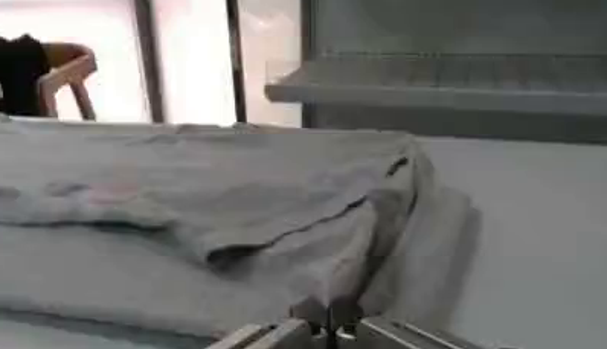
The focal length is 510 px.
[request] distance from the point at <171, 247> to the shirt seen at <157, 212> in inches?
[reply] 1.6 inches
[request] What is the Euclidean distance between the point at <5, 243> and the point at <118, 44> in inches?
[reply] 69.6 inches
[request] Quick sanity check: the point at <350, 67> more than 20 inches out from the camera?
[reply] Yes
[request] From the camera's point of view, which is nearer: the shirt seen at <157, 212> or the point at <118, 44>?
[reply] The shirt seen at <157, 212>
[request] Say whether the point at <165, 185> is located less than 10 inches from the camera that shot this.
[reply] No
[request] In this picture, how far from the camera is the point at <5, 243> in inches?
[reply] 13.1 inches
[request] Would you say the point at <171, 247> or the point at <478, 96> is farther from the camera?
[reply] The point at <478, 96>
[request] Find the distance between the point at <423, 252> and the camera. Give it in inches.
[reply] 11.4 inches
